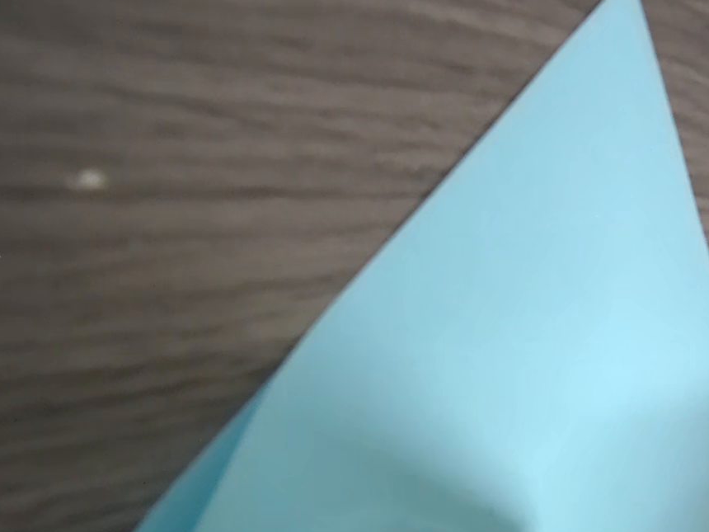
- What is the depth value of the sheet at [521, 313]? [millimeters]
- 79 millimeters
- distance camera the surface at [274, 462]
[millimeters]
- 66 millimeters
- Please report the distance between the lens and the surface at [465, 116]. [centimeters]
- 6.9 centimeters
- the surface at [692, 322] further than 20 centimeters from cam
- no
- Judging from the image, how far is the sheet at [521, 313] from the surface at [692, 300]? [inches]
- 1.9 inches
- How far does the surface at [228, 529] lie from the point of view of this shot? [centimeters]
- 6.5 centimeters
